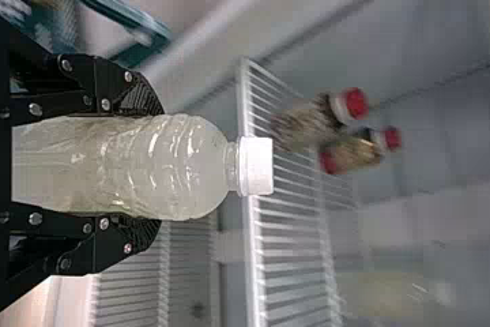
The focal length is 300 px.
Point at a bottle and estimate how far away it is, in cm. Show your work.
Pixel: (151, 166)
Edge pixels: (143, 117), (143, 215)
Apparent size = 215 - 117 = 98 px
Real size ~ 4.9 cm
Distance from the camera = focal length * real size / apparent size = 300 * 4.9 / 98 = 15.0 cm
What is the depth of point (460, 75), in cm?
52.5
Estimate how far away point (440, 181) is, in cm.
54.2
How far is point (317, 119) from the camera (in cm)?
37.8
